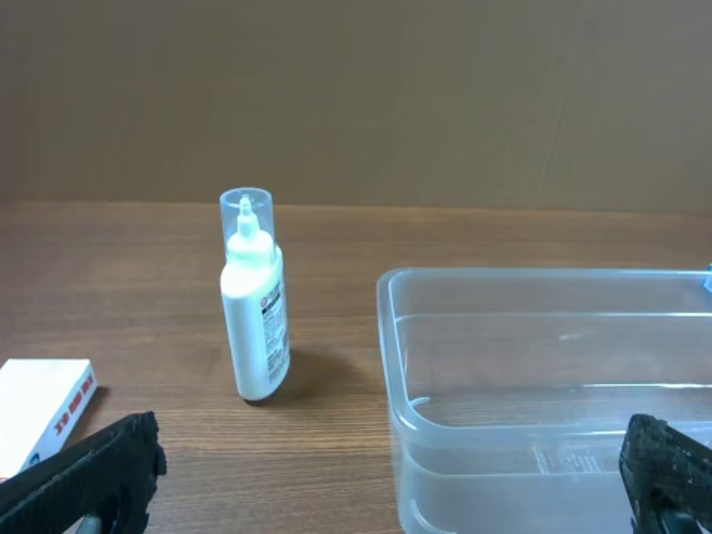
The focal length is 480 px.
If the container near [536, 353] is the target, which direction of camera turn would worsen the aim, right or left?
Left
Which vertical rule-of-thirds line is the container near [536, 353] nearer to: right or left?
Right
